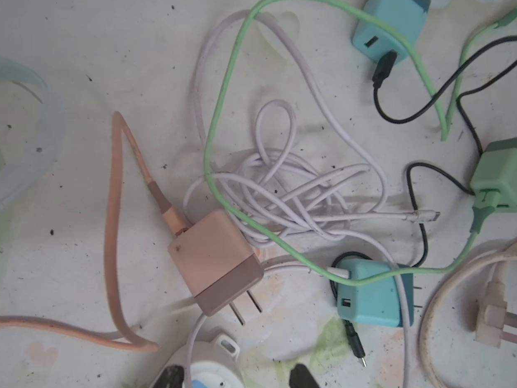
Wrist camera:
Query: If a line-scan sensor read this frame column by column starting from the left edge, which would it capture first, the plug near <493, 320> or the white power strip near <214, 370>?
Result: the white power strip
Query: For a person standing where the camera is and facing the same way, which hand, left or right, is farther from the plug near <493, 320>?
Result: left
